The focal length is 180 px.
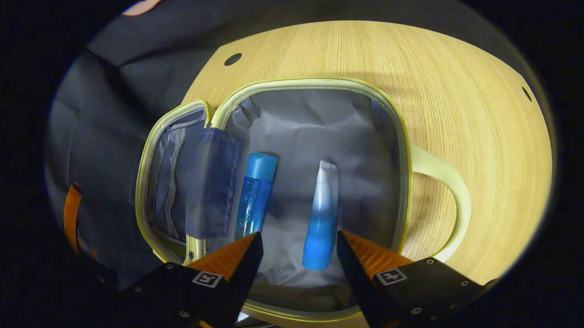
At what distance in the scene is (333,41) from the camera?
260 mm

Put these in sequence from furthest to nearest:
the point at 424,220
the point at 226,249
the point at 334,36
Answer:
1. the point at 334,36
2. the point at 424,220
3. the point at 226,249

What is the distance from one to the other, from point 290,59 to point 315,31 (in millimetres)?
123

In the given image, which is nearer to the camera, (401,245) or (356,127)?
(401,245)

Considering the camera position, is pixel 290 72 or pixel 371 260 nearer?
pixel 371 260

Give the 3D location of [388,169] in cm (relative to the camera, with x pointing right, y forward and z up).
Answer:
(9.7, 15.7, -0.6)

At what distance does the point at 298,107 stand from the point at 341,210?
15.0cm

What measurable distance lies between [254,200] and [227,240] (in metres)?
0.077

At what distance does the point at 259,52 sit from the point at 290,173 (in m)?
0.340

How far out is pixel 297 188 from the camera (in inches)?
8.48

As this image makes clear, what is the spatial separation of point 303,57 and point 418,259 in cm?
42.0

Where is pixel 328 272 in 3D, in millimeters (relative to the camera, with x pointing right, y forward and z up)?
(43, 167, -148)

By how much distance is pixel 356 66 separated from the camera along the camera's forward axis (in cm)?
23.2

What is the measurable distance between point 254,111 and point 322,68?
149 mm

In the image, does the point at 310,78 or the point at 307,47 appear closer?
the point at 310,78

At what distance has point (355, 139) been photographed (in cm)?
19.3

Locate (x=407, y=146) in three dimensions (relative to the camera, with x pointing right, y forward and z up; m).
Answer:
(0.092, 0.116, 0.016)

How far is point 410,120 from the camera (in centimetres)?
18.7

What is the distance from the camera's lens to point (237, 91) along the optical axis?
8.04 inches

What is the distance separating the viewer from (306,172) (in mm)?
216

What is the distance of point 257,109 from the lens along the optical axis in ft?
0.761

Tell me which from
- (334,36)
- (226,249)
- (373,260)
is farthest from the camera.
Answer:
(334,36)

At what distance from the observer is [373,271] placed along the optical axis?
0.071 metres
